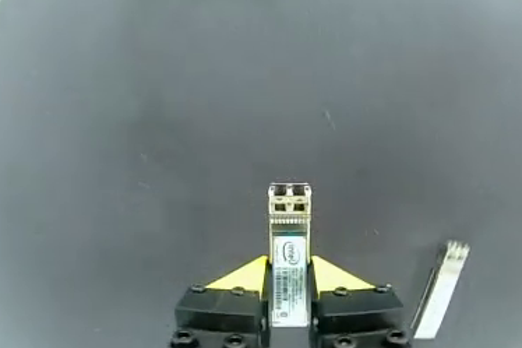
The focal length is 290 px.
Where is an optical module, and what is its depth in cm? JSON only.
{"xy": [289, 228], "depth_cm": 10.3}
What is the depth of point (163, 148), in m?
0.150
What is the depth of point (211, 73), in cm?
15.3
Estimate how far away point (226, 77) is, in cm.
15.3
